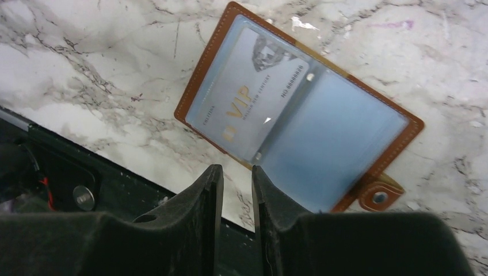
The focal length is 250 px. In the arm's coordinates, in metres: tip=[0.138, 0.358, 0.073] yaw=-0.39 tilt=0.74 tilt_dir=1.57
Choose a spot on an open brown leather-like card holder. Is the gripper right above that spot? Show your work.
Open brown leather-like card holder: at (345, 121)
Spot straight below the gripper: (259, 151)
Gap right in the image ≈ 0.061 m
Gap up in the image ≈ 0.026 m
Image right, in the arm's axes = (cos(yaw), sin(yaw)) = (cos(-0.39), sin(-0.39)) = (0.925, -0.380)
Image up, in the arm's axes = (-sin(yaw), cos(yaw)) = (0.380, 0.925)
Move = gap right × image right + gap up × image up = 0.061 × (0.925, -0.380) + 0.026 × (0.380, 0.925) = (0.066, 0.001) m
Target = tip + move = (0.138, 0.358) + (0.066, 0.001) = (0.204, 0.359) m
Distance to move = √(0.066² + 0.001²) = 0.066 m
Lined up (within 0.02 m)? 0.066 ≥ 0.02, so no
